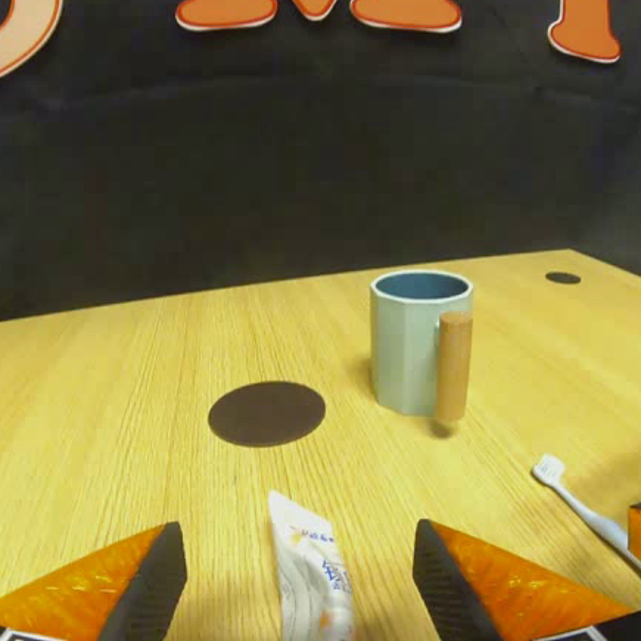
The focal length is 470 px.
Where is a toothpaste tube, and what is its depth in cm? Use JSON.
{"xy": [319, 625], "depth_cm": 16.4}
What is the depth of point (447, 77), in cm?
51.7
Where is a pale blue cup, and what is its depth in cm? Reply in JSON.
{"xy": [417, 341], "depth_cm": 29.6}
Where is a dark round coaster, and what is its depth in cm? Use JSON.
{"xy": [267, 413], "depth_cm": 33.2}
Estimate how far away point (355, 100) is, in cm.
52.0
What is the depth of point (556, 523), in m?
0.207
